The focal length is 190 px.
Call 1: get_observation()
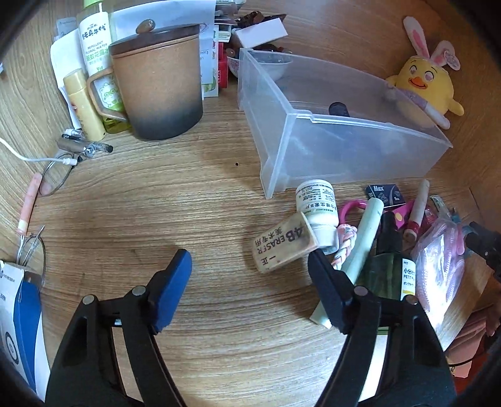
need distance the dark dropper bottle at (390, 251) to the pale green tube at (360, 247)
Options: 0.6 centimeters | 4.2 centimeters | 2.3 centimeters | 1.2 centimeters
2.3 centimeters
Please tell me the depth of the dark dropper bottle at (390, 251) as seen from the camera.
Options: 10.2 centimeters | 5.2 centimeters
10.2 centimeters
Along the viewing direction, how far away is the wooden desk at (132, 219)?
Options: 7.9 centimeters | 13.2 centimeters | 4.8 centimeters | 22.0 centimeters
13.2 centimeters
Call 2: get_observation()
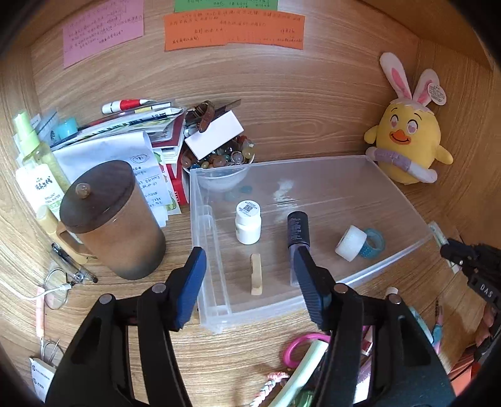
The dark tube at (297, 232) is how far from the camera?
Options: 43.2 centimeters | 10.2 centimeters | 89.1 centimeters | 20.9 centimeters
20.9 centimeters
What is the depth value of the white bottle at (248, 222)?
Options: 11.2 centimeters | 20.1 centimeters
20.1 centimeters
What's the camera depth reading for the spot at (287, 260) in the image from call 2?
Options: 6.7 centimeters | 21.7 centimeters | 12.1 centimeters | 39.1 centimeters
21.7 centimeters
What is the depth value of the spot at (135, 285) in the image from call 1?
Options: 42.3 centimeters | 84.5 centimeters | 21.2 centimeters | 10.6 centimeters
10.6 centimeters
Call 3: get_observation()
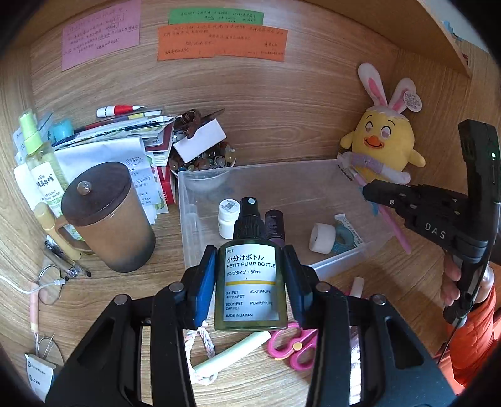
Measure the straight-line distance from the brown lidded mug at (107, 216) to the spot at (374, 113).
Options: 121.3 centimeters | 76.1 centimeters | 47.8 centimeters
47.8 centimeters
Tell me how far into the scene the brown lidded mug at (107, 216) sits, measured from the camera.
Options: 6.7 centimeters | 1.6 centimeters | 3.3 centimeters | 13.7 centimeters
13.7 centimeters
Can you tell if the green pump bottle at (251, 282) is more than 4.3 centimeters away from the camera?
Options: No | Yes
Yes
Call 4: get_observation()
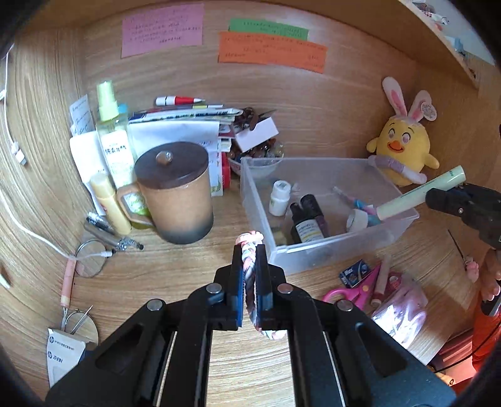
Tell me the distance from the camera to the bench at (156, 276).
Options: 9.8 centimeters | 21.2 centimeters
21.2 centimeters
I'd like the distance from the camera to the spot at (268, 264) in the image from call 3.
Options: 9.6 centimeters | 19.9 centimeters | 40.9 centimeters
9.6 centimeters
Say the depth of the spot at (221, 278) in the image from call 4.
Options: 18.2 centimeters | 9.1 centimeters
9.1 centimeters
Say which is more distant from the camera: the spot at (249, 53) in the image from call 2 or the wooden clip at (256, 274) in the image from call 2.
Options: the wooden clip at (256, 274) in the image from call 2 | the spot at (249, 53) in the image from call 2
the spot at (249, 53) in the image from call 2
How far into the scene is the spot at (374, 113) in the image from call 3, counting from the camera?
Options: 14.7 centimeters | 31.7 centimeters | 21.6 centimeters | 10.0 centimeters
31.7 centimeters
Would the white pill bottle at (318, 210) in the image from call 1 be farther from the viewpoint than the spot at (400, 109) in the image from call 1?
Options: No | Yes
No
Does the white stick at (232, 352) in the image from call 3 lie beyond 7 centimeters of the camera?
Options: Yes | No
Yes
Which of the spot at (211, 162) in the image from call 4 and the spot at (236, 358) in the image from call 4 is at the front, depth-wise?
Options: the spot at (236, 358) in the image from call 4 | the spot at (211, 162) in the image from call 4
the spot at (236, 358) in the image from call 4
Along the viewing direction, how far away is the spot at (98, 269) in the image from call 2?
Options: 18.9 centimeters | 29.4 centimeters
18.9 centimeters
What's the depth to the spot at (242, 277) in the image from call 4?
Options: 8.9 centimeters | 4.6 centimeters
8.9 centimeters
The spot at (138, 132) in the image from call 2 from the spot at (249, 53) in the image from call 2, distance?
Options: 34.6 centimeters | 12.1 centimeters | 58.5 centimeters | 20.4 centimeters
20.4 centimeters
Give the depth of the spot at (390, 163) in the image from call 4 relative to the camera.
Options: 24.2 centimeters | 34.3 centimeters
34.3 centimeters
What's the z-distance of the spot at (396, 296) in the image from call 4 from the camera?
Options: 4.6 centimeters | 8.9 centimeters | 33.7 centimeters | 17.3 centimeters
17.3 centimeters
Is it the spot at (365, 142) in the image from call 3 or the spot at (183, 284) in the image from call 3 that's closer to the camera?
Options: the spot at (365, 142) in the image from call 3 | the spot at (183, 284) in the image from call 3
the spot at (183, 284) in the image from call 3
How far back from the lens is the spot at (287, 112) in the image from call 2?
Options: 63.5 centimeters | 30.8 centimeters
30.8 centimeters
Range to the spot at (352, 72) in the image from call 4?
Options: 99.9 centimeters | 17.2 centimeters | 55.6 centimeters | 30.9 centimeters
30.9 centimeters
